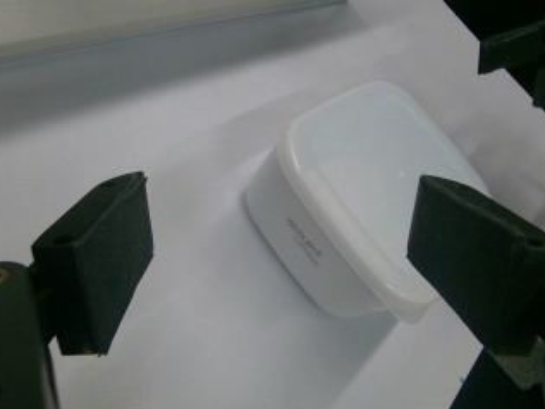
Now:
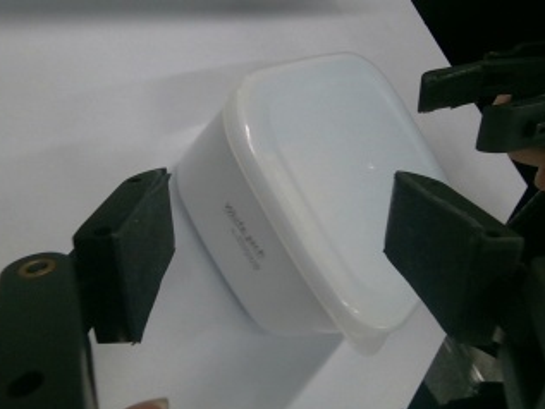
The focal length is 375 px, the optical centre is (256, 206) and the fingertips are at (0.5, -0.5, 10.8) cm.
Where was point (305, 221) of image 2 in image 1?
[349, 225]
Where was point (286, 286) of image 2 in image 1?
[341, 276]
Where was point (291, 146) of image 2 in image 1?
[330, 166]
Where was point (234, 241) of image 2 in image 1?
[297, 246]
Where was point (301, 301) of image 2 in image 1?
[355, 287]
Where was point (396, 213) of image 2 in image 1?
[421, 219]
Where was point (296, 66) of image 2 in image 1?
[330, 100]
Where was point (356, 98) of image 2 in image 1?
[385, 117]
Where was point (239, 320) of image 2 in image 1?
[308, 308]
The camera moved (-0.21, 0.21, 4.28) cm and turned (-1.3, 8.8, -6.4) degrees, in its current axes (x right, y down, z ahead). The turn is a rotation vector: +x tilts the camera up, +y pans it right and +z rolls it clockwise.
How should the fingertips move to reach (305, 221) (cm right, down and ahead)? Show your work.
Match in image 1: (349, 225)
Lens distortion: small
Corrected for the turn = (349, 225) rotated by (1.3, -8.8, 6.4) degrees = (288, 223)
Disparity in x = 288 - 305 = -17 px
Pixels from centre = 288 - 256 = 32 px
Depth = (focal length * move right - pixels from centre * move ahead) / disparity = (375 * (-0.21) - 32 * 4.28) / (-17) = (-78.75 - 136.96) / (-17) = -215.71 / (-17) = 12.7 cm
Right of the camera = (x - centre x) * depth / focal length = (305 - 256) * 12.7 / 375 = 1.7 cm
Down from the camera = (y - centre y) * depth / focal length = (221 - 206) * 12.7 / 375 = 0.5 cm
From the fingertips = (right, down, depth) - fingertips = (1.7, 0.5, 12.7) - (0.5, -0.5, 10.8) = (1.2, 1.0, 1.9) cm
Between the fingers? no
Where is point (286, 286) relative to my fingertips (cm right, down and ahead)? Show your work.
Match in image 1: (341, 276)
Lens distortion: small
Corrected for the turn = (341, 276) rotated by (1.3, -8.8, 6.4) degrees = (274, 272)
Disparity in y = 272 - 286 = -14 px
Pixels from centre = 272 - 206 = 66 px
Depth = (focal length * move down - pixels from centre * move ahead) / disparity = (375 * 0.21 - 66 * 4.28) / (-14) = (78.75 - 282.48) / (-14) = -203.73 / (-14) = 14.6 cm
Right of the camera = (x - centre x) * depth / focal length = (286 - 256) * 14.6 / 375 = 1.2 cm
Down from the camera = (y - centre y) * depth / focal length = (286 - 206) * 14.6 / 375 = 3.1 cm
From the fingertips = (right, down, depth) - fingertips = (1.2, 3.1, 14.6) - (0.5, -0.5, 10.8) = (0.7, 3.6, 3.8) cm
Between the fingers? no
